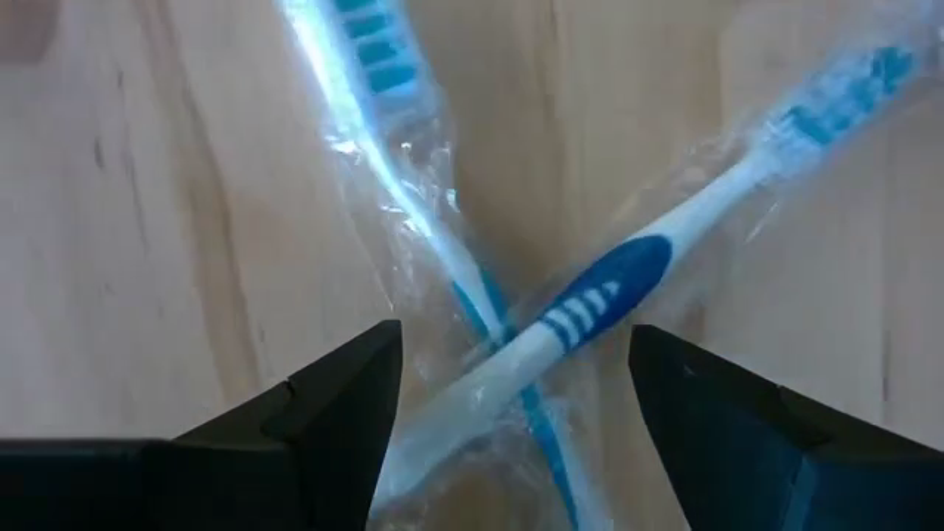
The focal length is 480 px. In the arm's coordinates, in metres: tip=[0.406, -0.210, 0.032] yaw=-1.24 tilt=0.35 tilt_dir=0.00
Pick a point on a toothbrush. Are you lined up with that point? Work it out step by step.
Toothbrush: pixel (844, 95)
Going straight down, the gripper lands at: (519, 352)
Error right in the picture ≈ 0.081 m
Error up in the picture ≈ 0.062 m
Picture right, in the arm's axes = (cos(yaw), sin(yaw)) = (cos(-1.24), sin(-1.24)) = (0.325, -0.946)
Picture up, in the arm's axes = (-sin(yaw), cos(yaw)) = (0.946, 0.325)
Move = error right × picture right + error up × picture up = 0.081 × (0.325, -0.946) + 0.062 × (0.946, 0.325) = (0.085, -0.056) m
Target = tip + move = (0.406, -0.210) + (0.085, -0.056) = (0.491, -0.266) m
Length of the move = √(0.085² + (-0.056)²) = 0.102 m
Lined up (within 0.02 m)? 0.102 ≥ 0.02, so no
